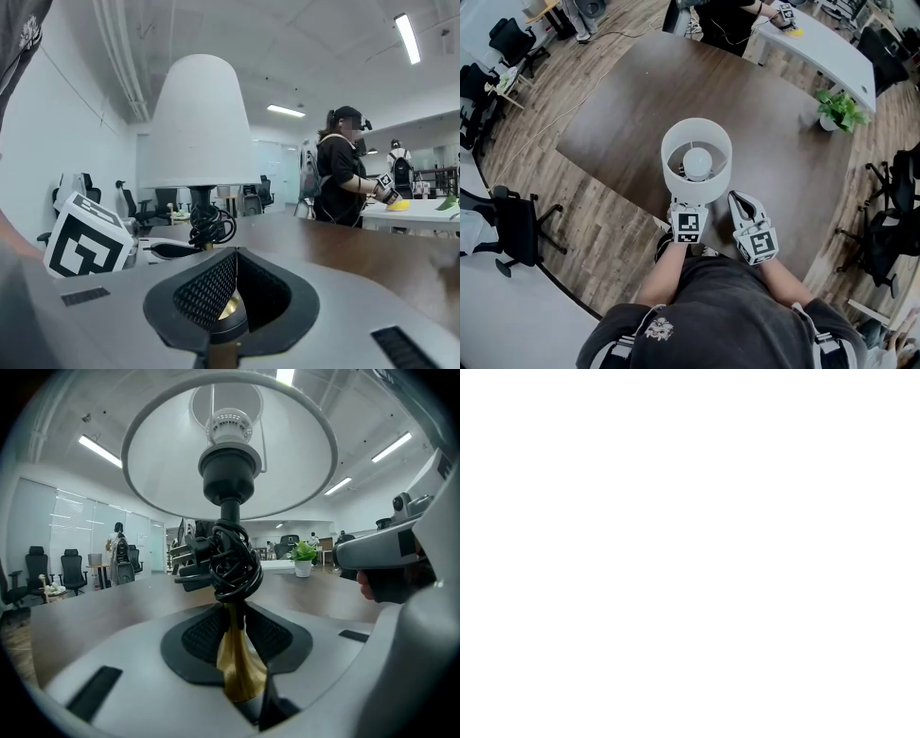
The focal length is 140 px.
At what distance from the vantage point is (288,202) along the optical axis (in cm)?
457.9

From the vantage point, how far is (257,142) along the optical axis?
163.62 inches

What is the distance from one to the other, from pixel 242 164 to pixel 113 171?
3.214 meters

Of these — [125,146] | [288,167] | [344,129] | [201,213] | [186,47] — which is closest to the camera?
[201,213]

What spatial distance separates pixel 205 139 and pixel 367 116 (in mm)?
4965

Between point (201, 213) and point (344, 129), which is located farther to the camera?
point (344, 129)

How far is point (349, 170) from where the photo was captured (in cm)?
66.9

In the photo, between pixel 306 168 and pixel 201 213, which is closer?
pixel 201 213

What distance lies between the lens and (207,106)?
0.436ft

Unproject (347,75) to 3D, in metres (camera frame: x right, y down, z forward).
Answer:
(2.959, -2.747, 2.345)

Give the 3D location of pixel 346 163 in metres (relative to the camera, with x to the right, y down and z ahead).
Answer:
(0.680, -0.115, 0.684)

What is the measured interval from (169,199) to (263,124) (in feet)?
11.439

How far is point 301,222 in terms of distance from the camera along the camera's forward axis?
72.7cm

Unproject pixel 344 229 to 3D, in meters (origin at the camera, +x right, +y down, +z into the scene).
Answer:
(0.480, 0.201, 0.487)

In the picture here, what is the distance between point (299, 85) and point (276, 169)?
260.6cm

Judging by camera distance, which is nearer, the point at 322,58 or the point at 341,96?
the point at 322,58

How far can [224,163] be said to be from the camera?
0.422ft

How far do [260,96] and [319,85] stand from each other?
67.70 inches

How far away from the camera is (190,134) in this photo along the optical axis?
0.126 metres

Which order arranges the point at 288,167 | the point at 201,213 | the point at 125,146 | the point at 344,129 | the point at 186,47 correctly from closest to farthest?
the point at 201,213, the point at 344,129, the point at 186,47, the point at 125,146, the point at 288,167

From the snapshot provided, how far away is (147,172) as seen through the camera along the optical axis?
5.40 inches

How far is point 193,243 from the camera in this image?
0.622 ft

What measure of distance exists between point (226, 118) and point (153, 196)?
3.614 m
